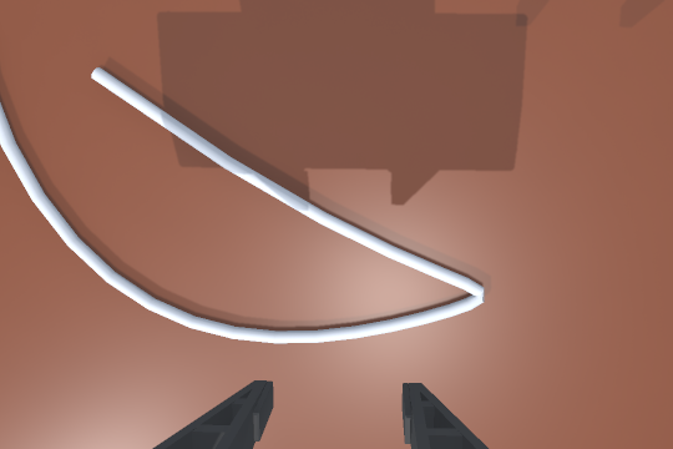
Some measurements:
Query: Per the end effector's camera, does it need to go up or down to point at the point at <616, 35>?
Result: up
Query: Per the end effector's camera, does it need to go up or down to point at the point at <65, 1>?
Result: up
Query: To grab the point at <616, 35>, do I steer left or right?
Result: right
Query: Camera distance of the point at <65, 1> (centimeters)? Number only.
Result: 19.3
Query: From the tips of the fingers, how far forward along the approach axis is the point at <616, 35> (centimeters)? Number only.
Result: 9.0
